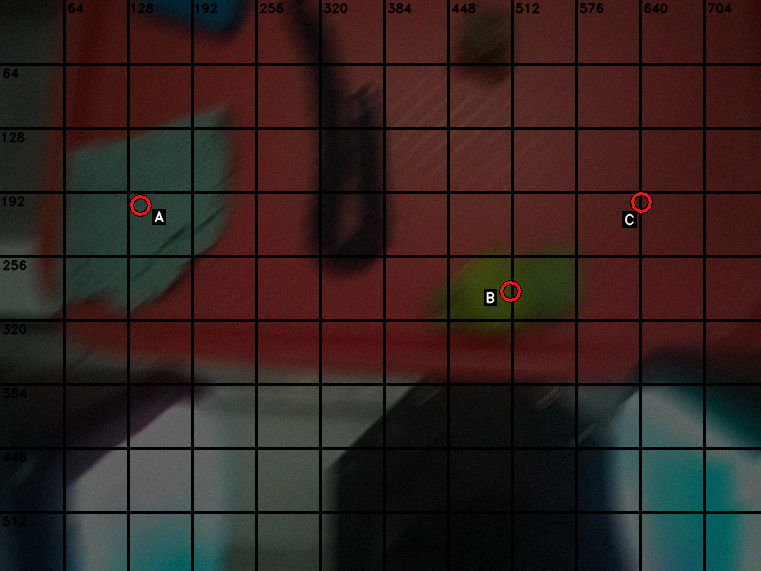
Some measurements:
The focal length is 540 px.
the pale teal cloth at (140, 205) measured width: 10.0 centimeters
